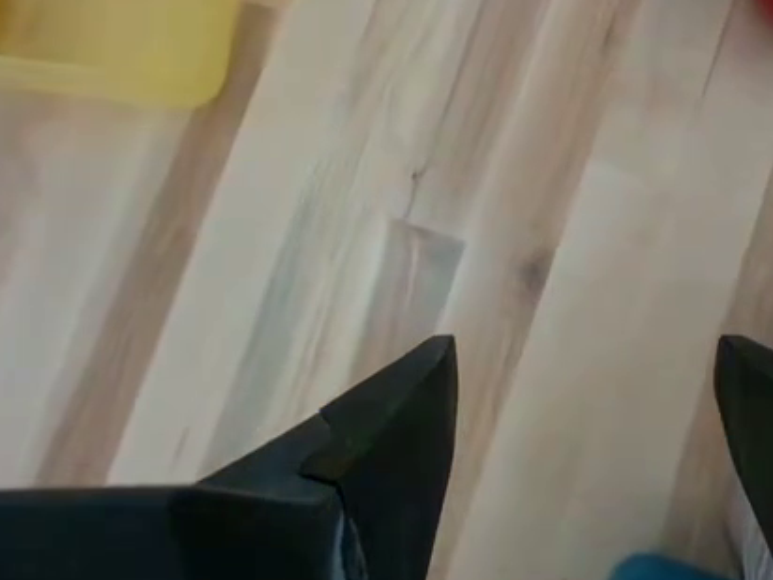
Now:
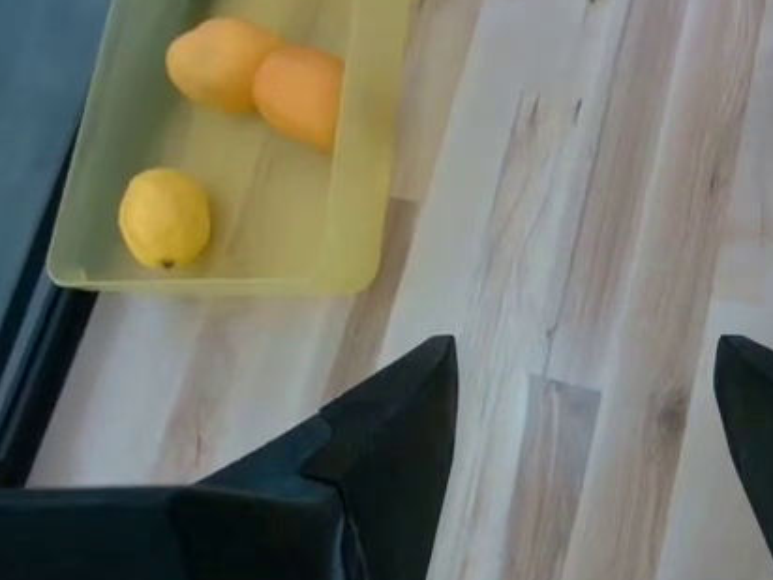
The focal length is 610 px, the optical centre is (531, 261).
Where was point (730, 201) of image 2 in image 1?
[622, 61]
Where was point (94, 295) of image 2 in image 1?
out of view
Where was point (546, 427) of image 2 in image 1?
[403, 274]
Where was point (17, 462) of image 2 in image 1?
out of view
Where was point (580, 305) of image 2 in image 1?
[452, 150]
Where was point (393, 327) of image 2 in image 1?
[237, 151]
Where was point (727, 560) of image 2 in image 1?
[566, 411]
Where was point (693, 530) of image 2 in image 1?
[538, 383]
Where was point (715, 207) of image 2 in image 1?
[606, 65]
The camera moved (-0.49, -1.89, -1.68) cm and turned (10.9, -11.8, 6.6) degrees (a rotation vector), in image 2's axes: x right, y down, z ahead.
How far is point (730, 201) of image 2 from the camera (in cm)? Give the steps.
In image 1: (622, 61)
Lens distortion: small
With the camera's turn undone = (622, 61) rotated by (-10.9, 11.8, -6.6) degrees = (732, 161)
Shift in y = 161 - 201 = -40 px
Pixels from centre = 161 - 261 = -100 px
Depth = (focal length * move down - pixels from centre * move ahead) / shift = (610 * (-1.89) - (-100) * (-1.68)) / (-40) = (-1152.9 - 168) / (-40) = -1320.9 / (-40) = 33.0 cm
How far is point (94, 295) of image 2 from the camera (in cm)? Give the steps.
In image 1: out of view, so can't triangulate
Estimated depth ~ 42.2 cm
